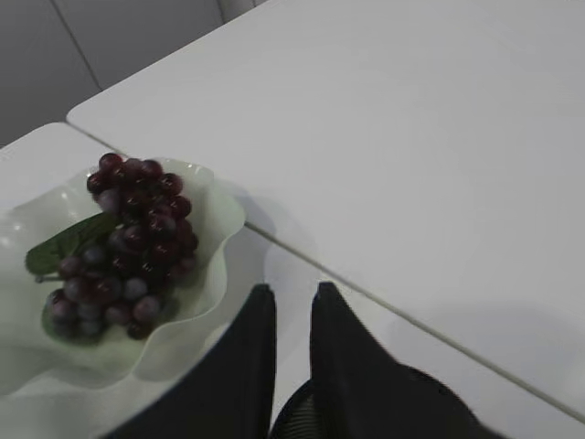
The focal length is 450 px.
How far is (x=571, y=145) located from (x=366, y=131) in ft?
0.61

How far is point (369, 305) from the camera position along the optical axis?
0.32 meters

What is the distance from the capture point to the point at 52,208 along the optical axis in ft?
1.31

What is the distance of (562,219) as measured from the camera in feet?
1.12

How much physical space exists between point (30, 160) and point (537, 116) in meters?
0.58

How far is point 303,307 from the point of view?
1.088 feet

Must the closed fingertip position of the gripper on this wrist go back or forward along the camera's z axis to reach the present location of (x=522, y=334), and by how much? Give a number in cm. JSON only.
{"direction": "forward", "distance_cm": 16.5}

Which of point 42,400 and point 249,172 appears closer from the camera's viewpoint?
point 42,400

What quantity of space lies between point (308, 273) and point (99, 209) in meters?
0.20

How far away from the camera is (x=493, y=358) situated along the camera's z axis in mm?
279

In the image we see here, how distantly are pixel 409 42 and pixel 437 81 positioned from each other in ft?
0.37

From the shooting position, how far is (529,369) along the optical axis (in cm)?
27.0

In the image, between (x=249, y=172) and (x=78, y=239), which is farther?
(x=249, y=172)

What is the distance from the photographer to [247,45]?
0.70m

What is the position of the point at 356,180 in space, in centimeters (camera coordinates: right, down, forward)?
(5.8, -2.0, 42.1)

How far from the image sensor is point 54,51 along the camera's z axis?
3.104 feet

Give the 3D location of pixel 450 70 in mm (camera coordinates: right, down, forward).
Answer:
(182, -153, 529)

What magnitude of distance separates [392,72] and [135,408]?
0.45m

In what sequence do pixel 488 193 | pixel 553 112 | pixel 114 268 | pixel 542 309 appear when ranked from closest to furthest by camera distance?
pixel 542 309 → pixel 114 268 → pixel 488 193 → pixel 553 112

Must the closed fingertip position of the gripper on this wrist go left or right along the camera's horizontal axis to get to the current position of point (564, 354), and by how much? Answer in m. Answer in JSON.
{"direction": "right", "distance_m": 0.163}

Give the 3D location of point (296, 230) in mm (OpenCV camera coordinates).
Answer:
(2, 24, 388)

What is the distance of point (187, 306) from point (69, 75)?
833 mm

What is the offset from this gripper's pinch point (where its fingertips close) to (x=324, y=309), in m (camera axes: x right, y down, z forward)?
(0.008, -0.001, -0.020)

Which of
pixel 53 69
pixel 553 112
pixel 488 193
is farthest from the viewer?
pixel 53 69

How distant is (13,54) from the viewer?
2.938 feet

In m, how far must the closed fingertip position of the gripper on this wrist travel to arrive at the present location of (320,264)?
0.24
